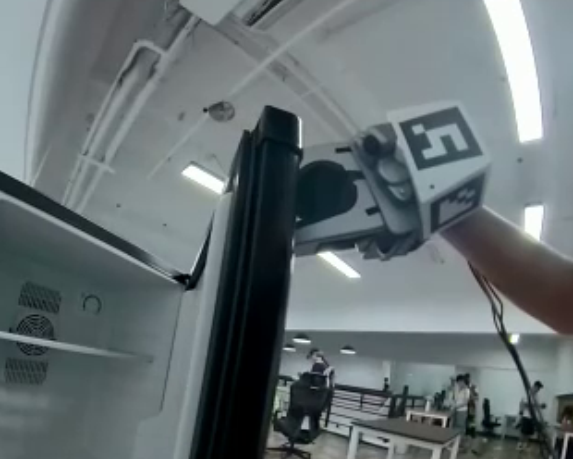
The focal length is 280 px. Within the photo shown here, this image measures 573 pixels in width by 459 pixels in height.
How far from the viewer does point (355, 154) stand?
0.274m

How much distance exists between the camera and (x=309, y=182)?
28.6 centimetres

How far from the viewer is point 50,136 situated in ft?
7.173

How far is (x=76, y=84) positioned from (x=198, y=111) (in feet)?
4.267

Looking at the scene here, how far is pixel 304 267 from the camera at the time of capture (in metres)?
5.779

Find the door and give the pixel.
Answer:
(246, 317)

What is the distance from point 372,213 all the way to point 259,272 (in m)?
0.157

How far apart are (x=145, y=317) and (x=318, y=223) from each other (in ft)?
1.410

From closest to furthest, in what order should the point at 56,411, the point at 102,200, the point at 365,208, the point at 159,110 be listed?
1. the point at 365,208
2. the point at 56,411
3. the point at 159,110
4. the point at 102,200

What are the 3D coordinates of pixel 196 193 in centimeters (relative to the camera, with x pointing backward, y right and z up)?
(-439.1, -136.4, 61.2)

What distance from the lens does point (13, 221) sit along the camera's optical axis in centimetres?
26.0

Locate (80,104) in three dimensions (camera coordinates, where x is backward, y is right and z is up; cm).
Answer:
(-256.5, -204.2, 152.5)

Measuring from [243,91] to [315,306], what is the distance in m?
3.970

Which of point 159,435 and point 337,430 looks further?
point 337,430

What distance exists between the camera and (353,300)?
5.505 m

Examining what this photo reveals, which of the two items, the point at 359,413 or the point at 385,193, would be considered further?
the point at 359,413

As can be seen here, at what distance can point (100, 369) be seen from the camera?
45.6cm

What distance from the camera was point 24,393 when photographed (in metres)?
0.294
